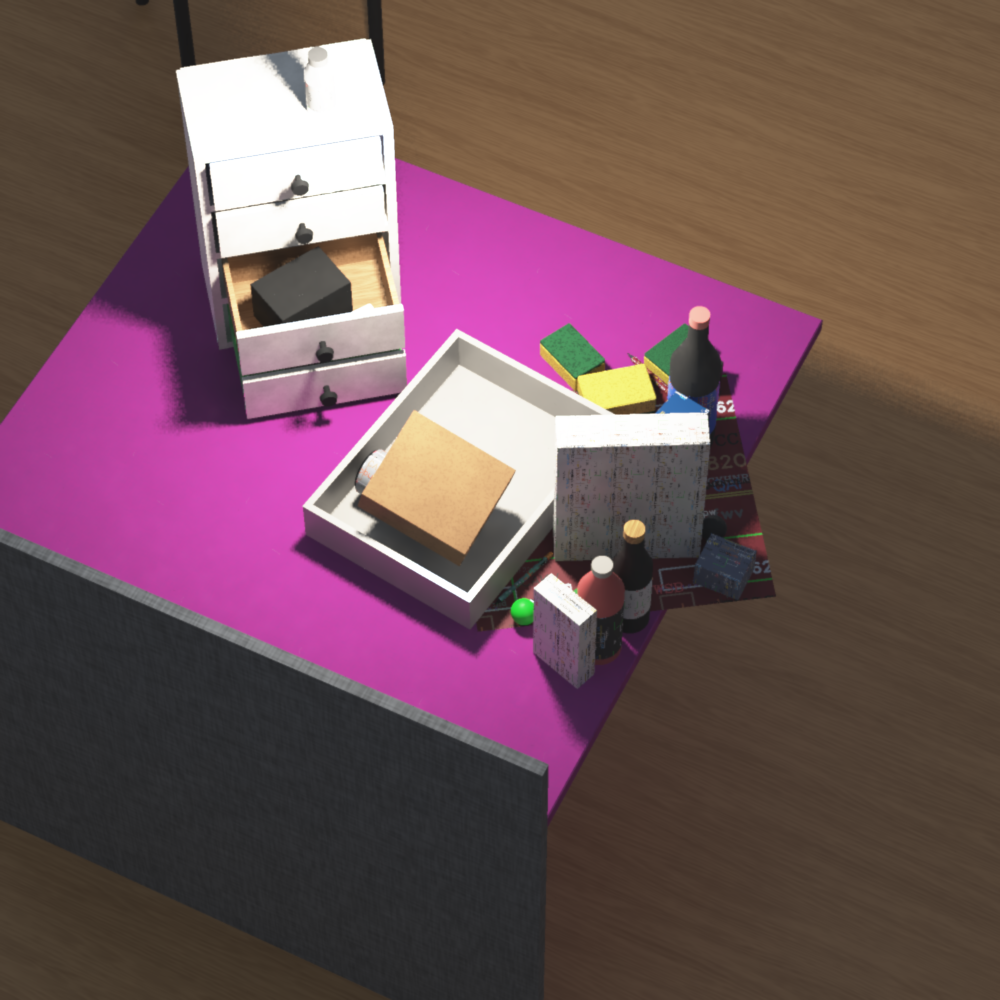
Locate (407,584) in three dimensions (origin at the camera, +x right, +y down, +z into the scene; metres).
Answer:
(-0.136, 0.125, 4.456)

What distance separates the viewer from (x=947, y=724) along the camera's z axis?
521.9 cm

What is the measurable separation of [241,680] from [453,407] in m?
0.63

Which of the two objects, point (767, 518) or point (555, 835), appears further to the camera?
point (767, 518)

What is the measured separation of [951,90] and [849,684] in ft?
4.64

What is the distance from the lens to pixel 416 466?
14.545 feet

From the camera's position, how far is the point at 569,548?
4.48 m

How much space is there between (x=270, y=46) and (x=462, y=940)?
2.23m

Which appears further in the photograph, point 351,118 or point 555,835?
point 555,835

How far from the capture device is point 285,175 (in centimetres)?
441.7

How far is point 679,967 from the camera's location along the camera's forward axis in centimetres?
496.0

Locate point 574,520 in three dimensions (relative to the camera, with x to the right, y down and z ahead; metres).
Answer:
(0.109, 0.030, 4.421)

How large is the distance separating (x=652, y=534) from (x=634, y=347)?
40.2 cm

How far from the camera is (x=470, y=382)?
4694mm

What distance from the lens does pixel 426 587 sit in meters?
4.43

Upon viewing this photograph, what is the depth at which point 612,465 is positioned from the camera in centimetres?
430.9

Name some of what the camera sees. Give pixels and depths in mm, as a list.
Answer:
- bottle (320, 84): 4341 mm

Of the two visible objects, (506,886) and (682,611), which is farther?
(682,611)
